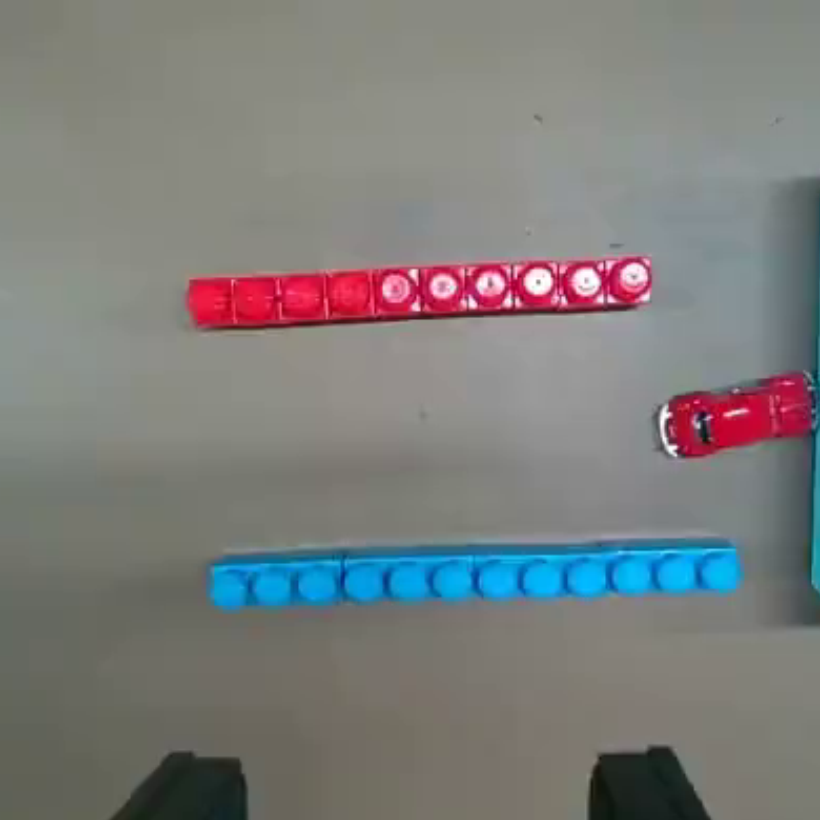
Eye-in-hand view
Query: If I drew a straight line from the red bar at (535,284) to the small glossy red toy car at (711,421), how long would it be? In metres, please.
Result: Approximately 0.156 meters
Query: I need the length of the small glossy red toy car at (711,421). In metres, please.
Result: Approximately 0.111 meters
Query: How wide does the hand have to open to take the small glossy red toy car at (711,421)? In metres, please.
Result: Approximately 0.042 meters
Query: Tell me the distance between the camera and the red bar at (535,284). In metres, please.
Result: Approximately 0.534 meters
